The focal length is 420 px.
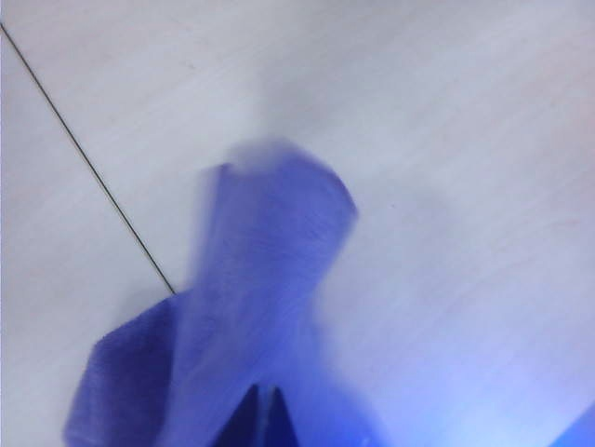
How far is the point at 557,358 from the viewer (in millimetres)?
289

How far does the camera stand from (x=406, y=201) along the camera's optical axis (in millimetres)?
310

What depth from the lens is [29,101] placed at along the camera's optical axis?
12.15 inches

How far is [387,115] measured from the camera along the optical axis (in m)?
0.326

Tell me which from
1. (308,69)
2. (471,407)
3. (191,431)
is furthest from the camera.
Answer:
(308,69)

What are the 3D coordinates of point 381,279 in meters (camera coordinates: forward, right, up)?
(0.294, 0.053, -0.038)

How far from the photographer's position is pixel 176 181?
0.302 metres

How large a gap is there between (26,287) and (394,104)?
290mm

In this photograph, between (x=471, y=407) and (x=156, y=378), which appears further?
(x=471, y=407)

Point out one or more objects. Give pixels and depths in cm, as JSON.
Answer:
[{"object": "table", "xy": [447, 140], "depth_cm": 32.5}, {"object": "rag", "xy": [269, 252], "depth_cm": 28.1}]

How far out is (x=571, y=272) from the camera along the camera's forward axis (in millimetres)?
305

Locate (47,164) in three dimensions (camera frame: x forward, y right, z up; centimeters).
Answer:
(29.8, -18.1, 4.2)

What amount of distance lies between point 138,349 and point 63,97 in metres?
0.194

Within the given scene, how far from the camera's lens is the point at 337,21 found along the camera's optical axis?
34.5cm

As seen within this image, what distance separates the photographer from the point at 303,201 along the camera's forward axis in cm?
30.0

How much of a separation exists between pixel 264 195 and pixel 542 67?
253 millimetres

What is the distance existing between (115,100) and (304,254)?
0.181 metres

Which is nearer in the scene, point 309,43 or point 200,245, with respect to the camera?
point 200,245
